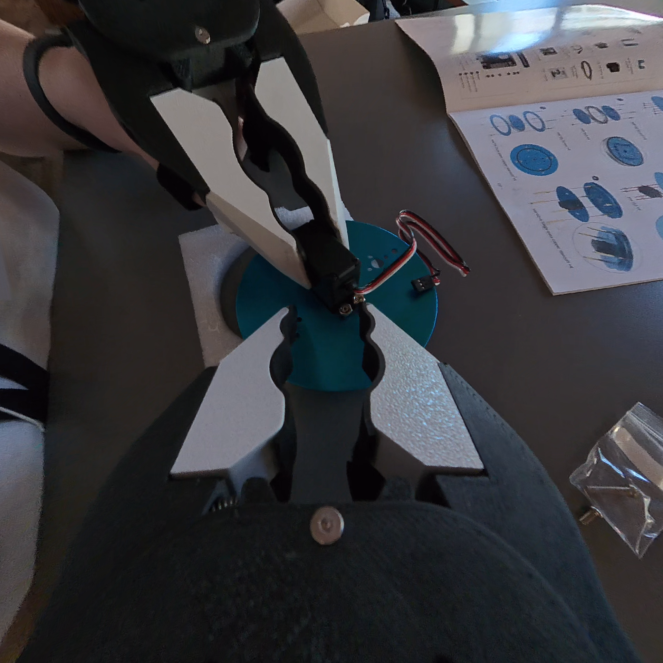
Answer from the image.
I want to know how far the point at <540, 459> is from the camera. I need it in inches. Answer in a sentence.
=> Relative to the camera, the point at <540, 459> sits at a depth of 5.6in.
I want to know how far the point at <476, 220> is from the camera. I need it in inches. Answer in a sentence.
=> Relative to the camera, the point at <476, 220> sits at a depth of 8.4in.
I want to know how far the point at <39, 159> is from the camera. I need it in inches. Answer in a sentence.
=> Relative to the camera, the point at <39, 159> sits at a depth of 9.8in.
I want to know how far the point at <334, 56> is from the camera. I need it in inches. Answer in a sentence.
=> Relative to the camera, the point at <334, 56> sits at a depth of 12.4in.
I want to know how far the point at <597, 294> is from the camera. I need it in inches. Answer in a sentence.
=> Relative to the camera, the point at <597, 294> sits at a depth of 7.3in.
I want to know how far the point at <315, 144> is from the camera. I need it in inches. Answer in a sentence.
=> Relative to the camera, the point at <315, 144> sits at a depth of 5.6in.
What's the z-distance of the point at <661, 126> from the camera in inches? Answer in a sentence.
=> From where the picture was taken, the point at <661, 126> is about 10.1in away.
